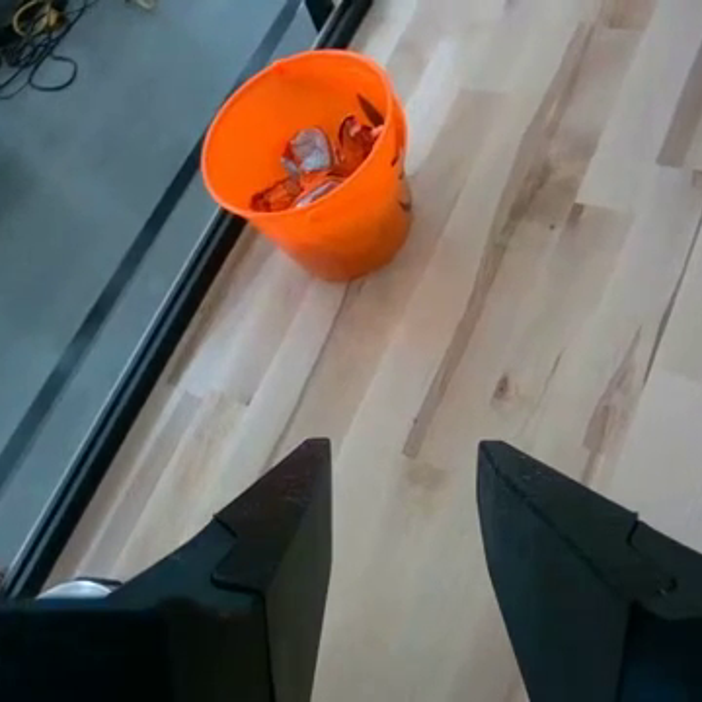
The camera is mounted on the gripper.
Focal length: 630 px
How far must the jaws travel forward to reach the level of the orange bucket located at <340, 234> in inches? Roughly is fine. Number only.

14

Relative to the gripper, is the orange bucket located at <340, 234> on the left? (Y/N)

Y.

